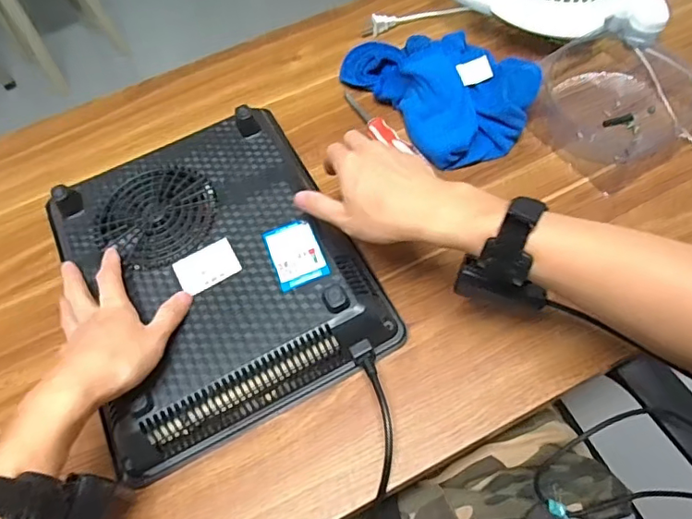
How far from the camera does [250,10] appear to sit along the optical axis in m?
2.395

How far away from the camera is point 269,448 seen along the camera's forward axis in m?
0.454

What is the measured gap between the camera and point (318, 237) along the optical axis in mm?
492

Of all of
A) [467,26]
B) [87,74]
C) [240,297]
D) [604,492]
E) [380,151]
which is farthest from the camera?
[87,74]

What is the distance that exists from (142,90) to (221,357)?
43.3 centimetres

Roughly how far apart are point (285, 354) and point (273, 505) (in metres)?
0.122

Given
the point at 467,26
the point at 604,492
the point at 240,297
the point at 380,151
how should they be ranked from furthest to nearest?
the point at 467,26 → the point at 604,492 → the point at 240,297 → the point at 380,151

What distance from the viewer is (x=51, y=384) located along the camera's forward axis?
1.184ft

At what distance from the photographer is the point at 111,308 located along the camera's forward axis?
44.0 cm

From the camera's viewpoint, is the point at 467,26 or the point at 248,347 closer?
the point at 248,347

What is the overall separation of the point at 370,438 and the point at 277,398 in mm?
89

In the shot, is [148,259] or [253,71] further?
[253,71]

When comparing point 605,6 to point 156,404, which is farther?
point 605,6

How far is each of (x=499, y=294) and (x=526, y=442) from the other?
0.240m

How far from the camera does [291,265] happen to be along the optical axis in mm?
482

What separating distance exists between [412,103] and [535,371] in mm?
328

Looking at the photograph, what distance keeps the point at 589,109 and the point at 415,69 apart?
22.1 centimetres

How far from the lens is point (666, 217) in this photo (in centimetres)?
54.1

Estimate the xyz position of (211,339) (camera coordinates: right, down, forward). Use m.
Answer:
(-0.116, 0.069, 0.457)

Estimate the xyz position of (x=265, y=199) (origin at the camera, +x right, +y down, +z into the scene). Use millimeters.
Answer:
(-80, -60, 526)

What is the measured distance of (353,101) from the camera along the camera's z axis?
2.134 feet

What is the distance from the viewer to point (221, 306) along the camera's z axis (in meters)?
0.472

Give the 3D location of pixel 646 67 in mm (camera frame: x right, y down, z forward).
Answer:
(368, -235, 631)
